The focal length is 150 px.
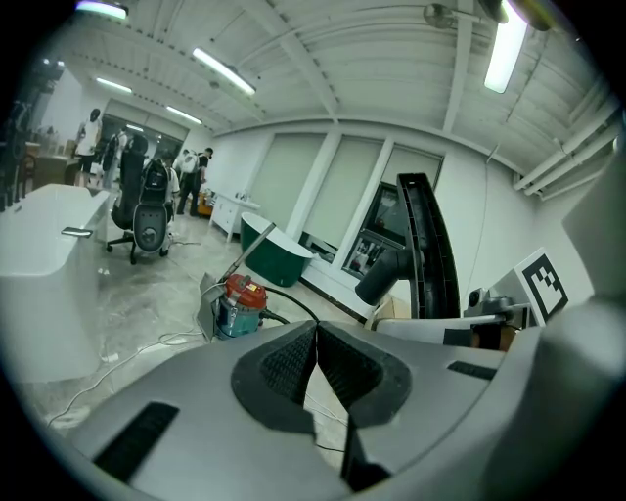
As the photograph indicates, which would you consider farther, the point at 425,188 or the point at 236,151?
the point at 236,151

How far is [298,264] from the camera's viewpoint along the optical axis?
6.010ft

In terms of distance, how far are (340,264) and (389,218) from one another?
95.9 cm

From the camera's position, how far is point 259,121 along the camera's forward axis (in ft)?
9.199

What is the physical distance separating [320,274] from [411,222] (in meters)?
1.966

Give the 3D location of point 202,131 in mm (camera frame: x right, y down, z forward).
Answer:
(-4006, -4104, 3686)

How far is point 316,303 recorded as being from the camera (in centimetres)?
183.4

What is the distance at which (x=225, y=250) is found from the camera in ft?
6.897

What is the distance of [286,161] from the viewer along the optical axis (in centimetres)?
270.4

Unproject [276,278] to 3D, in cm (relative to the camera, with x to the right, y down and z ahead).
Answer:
(-50.5, 41.2, 185.1)

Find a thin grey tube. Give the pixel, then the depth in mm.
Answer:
(240, 258), 794 mm

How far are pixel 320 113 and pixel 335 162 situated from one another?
100.3 centimetres

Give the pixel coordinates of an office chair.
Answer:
(147, 210)

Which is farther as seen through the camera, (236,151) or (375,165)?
(236,151)

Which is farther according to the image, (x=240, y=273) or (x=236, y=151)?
(x=236, y=151)

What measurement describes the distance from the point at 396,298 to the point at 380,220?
50.47 inches

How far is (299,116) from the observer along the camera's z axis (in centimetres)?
227.0

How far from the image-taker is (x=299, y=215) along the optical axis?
234.3 cm

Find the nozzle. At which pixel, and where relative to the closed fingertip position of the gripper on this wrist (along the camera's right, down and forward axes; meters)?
(425, 245), offset (0.126, -0.055, 0.045)

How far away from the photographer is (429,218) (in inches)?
6.46
